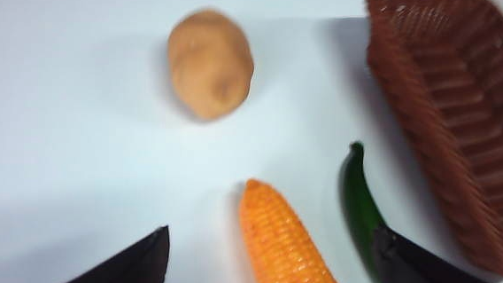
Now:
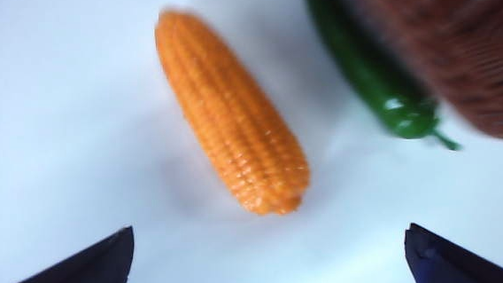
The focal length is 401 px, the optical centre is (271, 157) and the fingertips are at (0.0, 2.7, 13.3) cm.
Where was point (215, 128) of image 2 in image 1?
out of view
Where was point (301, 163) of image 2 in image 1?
out of view
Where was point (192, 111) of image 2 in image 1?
[277, 272]
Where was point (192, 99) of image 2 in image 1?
[278, 262]
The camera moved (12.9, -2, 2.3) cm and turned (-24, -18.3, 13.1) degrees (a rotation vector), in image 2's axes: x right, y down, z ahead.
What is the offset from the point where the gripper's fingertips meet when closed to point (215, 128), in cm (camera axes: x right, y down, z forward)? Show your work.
Match in image 1: out of view, so can't triangulate
Depth ≈ 20.8 cm
Right of the camera = (x - centre x) × depth / focal length = (215 - 271) × 20.8 / 401 = -2.9 cm
Down from the camera = (y - centre y) × depth / focal length = (128 - 157) × 20.8 / 401 = -1.5 cm
From the fingertips = (right, down, depth) - fingertips = (-2.9, -1.5, 20.8) - (0.0, 2.7, 13.3) = (-2.9, -4.2, 7.5) cm
Between the fingers? no
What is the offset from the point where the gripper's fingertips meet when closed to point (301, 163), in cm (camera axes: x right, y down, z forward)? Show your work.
Match in image 1: out of view, so can't triangulate
Depth ≈ 20.9 cm
Right of the camera = (x - centre x) × depth / focal length = (301 - 271) × 20.9 / 401 = 1.6 cm
Down from the camera = (y - centre y) × depth / focal length = (163 - 157) × 20.9 / 401 = 0.3 cm
From the fingertips = (right, down, depth) - fingertips = (1.6, 0.3, 20.9) - (0.0, 2.7, 13.3) = (1.6, -2.4, 7.6) cm
Between the fingers? no
